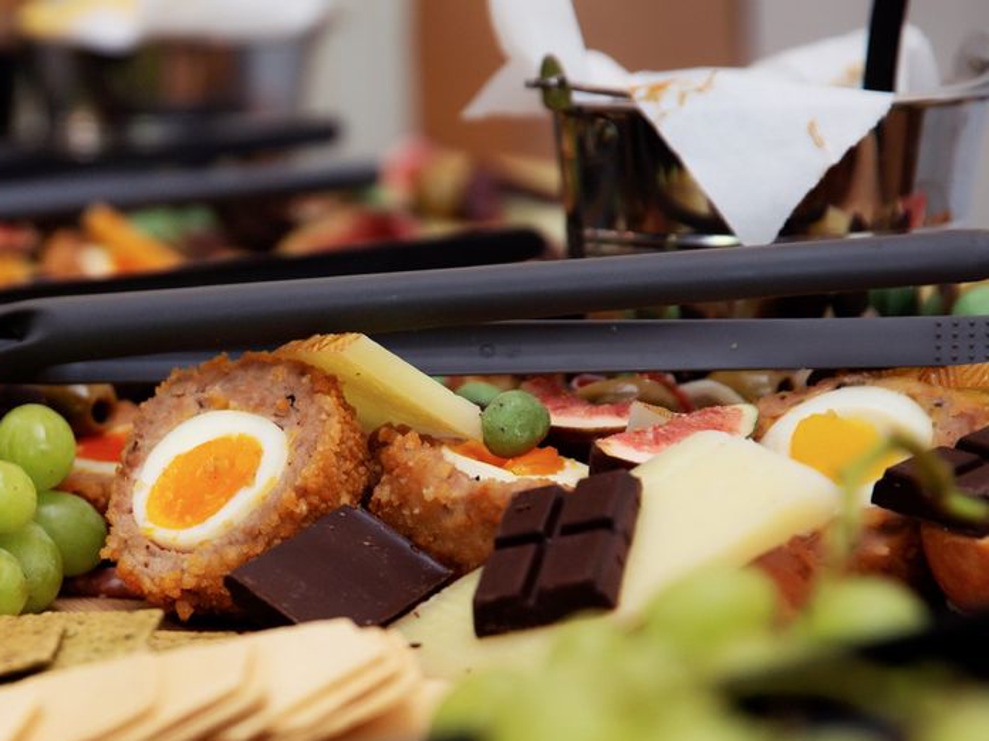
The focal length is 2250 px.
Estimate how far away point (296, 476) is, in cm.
52.5
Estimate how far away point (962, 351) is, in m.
0.54
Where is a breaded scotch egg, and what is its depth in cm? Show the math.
Location: (229, 476)
Opposite edges: (118, 572), (331, 379)
Apparent size = √((331 − 118)² + (572 − 379)²) = 287 px
Real size ≈ 6.8 cm
Depth = focal length × real size ÷ apparent size = 2250 × 6.8 ÷ 287 = 53.3 cm
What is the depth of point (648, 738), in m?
0.33
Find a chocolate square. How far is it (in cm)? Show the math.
Location: (336, 575)
Opposite edges: (228, 586), (449, 569)
Apparent size = √((449 − 228)² + (586 − 569)²) = 222 px
Real size ≈ 5.0 cm
Depth = focal length × real size ÷ apparent size = 2250 × 5.0 ÷ 222 = 50.7 cm
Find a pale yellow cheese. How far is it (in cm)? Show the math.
Location: (718, 511)
Opposite edges: (630, 551), (809, 469)
Apparent size = √((809 − 630)² + (551 − 469)²) = 197 px
Real size ≈ 4.2 cm
Depth = focal length × real size ÷ apparent size = 2250 × 4.2 ÷ 197 = 48.0 cm
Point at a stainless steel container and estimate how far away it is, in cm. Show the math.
Location: (159, 87)
Opposite edges: (29, 101), (307, 67)
Apparent size = √((307 − 29)² + (101 − 67)²) = 280 px
Real size ≈ 14.8 cm
Depth = focal length × real size ÷ apparent size = 2250 × 14.8 ÷ 280 = 118.9 cm
